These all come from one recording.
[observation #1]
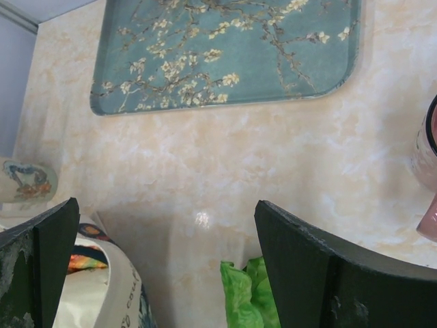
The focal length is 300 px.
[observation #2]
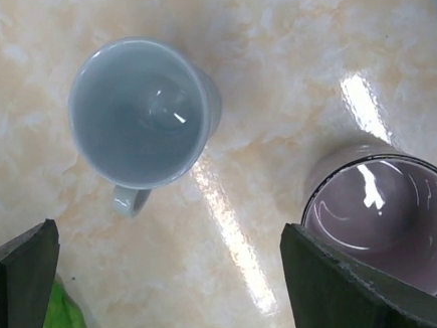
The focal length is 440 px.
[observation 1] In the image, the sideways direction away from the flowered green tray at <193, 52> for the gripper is left.
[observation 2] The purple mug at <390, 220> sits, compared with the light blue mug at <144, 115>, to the right in the photo.
